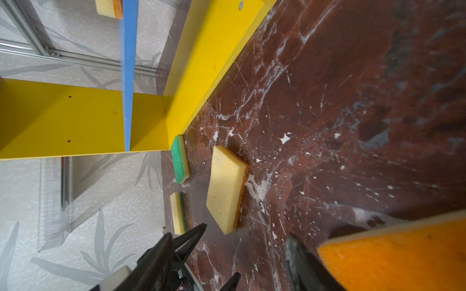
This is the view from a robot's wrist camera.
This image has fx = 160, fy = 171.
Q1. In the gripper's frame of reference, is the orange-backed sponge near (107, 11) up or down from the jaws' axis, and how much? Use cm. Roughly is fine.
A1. Up: 13 cm.

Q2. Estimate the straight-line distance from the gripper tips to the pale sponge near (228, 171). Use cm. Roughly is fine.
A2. Roughly 15 cm.

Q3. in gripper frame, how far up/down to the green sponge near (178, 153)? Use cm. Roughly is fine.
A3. Down: 13 cm.

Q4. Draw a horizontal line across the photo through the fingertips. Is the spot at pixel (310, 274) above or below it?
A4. Below.

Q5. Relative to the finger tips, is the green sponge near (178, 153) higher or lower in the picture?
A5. Higher.

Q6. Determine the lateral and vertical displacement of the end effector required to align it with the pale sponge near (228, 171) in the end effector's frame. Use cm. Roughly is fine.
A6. Right: 1 cm; down: 5 cm.

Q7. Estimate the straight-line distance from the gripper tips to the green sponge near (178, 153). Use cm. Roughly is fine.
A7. Roughly 39 cm.

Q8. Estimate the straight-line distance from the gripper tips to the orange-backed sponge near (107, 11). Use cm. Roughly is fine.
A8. Roughly 22 cm.

